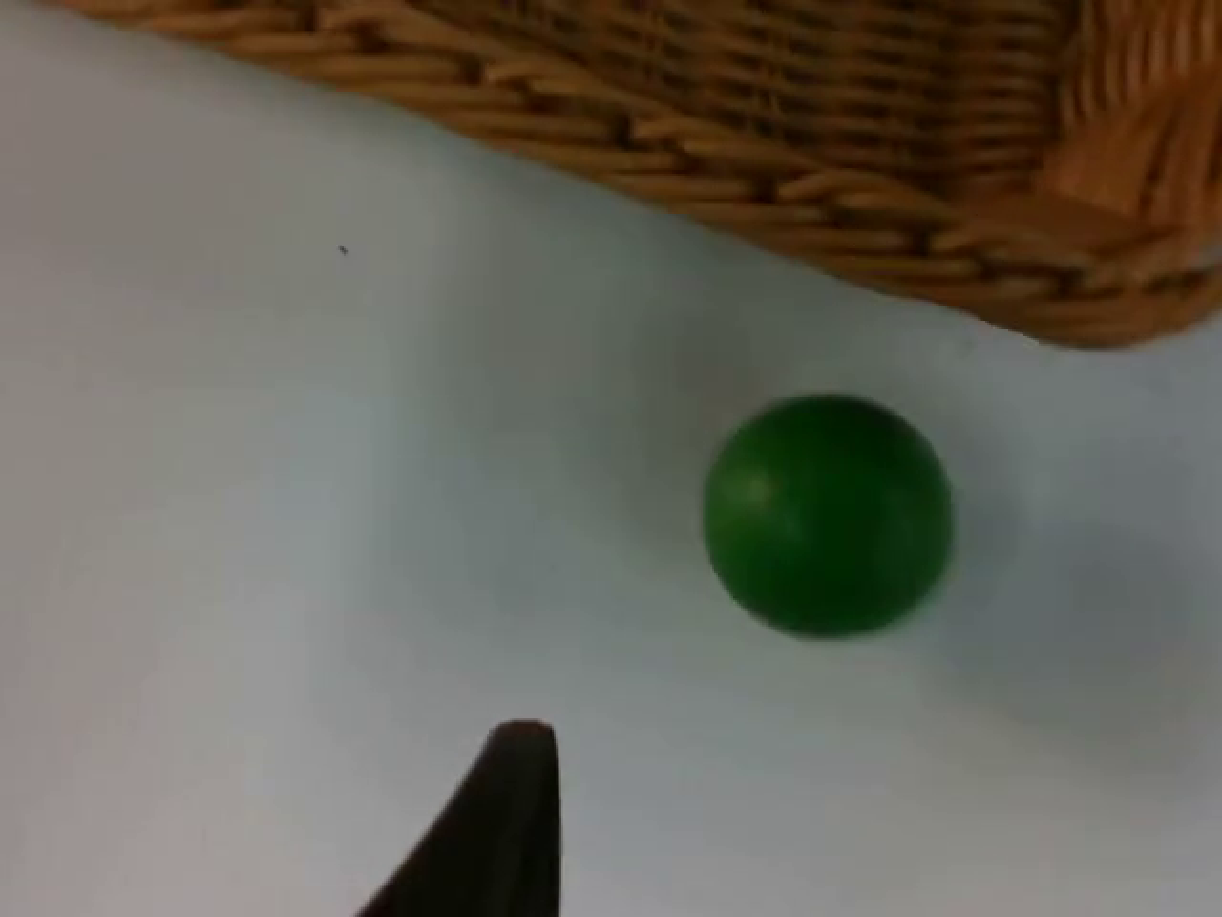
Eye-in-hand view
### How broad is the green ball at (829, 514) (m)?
0.043 m

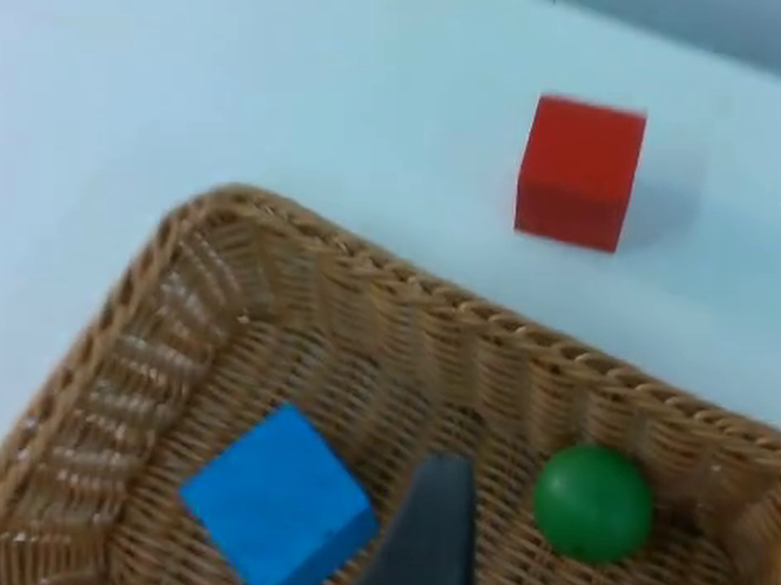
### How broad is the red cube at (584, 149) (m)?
0.048 m

